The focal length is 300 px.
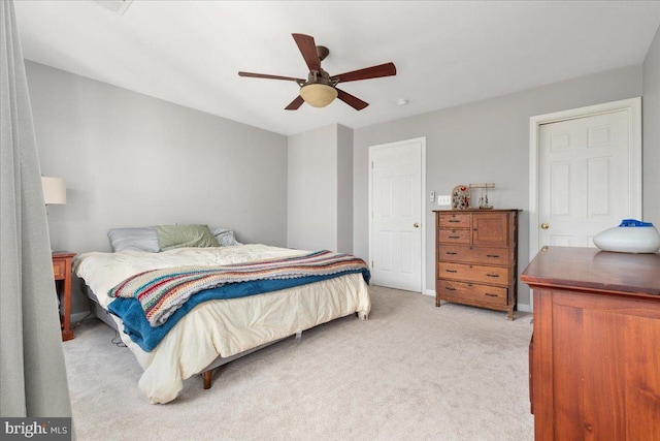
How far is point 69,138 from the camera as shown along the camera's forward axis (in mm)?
3000

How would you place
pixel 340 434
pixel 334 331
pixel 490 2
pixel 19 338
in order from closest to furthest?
pixel 19 338, pixel 340 434, pixel 490 2, pixel 334 331

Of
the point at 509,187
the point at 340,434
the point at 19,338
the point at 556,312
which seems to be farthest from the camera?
the point at 509,187

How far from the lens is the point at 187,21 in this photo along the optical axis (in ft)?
7.35

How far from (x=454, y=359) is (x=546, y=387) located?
1.41 meters

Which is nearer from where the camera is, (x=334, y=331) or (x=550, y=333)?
(x=550, y=333)

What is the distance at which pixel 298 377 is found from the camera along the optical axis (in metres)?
1.91

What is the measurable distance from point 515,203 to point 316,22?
9.25 ft

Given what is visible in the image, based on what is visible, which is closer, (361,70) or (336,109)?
(361,70)

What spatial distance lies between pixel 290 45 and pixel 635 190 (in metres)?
3.40

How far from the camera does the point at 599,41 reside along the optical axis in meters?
2.43

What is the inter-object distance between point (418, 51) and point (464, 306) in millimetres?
2763

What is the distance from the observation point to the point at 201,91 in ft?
11.3

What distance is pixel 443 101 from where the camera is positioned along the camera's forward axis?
366 centimetres

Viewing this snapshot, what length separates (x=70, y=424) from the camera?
64cm

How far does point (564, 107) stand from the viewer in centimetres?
310

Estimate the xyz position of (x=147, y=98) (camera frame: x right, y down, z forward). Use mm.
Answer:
(-2170, -1451, 3539)

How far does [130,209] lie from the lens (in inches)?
134

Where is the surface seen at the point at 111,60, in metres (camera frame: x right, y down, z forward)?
(-2.06, -1.51, 2.81)

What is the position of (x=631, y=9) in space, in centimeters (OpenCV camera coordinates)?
(210, -146, 207)

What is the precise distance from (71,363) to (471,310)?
364 cm

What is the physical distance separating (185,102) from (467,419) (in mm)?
4217

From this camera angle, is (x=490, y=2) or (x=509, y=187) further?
(x=509, y=187)
